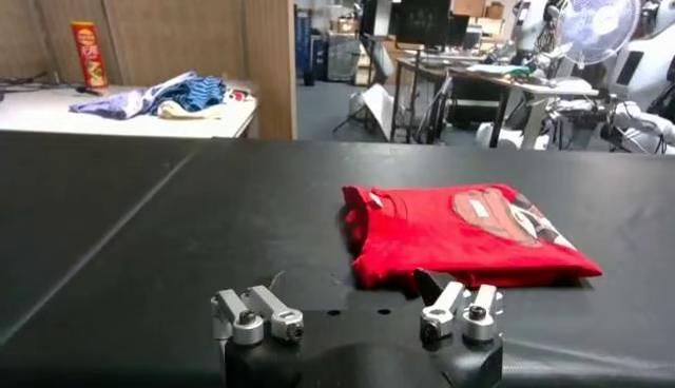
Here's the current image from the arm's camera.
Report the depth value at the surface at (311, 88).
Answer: Approx. 5664 mm.
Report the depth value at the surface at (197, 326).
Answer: Approx. 304 mm.
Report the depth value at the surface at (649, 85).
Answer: Approx. 1694 mm.
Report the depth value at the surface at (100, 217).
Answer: Approx. 453 mm.
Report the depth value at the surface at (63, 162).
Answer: Approx. 608 mm.
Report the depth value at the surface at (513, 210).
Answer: Approx. 459 mm.
